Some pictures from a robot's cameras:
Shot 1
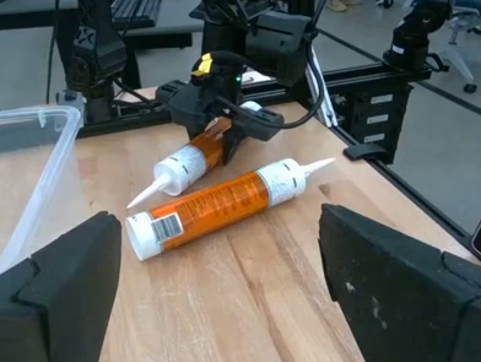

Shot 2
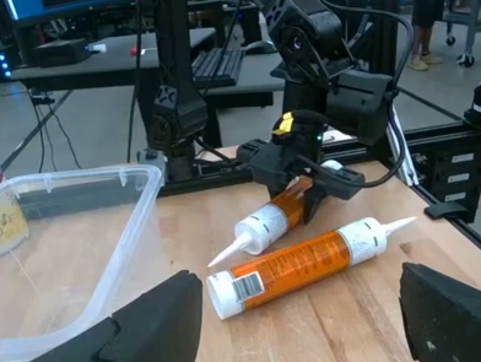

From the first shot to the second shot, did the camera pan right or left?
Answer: Left.
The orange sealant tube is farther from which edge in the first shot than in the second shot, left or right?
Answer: Right.
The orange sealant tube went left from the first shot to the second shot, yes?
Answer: No.
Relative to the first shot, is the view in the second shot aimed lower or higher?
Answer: Higher.
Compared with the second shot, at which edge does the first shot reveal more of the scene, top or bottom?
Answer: Bottom.
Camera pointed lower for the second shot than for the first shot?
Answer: No.
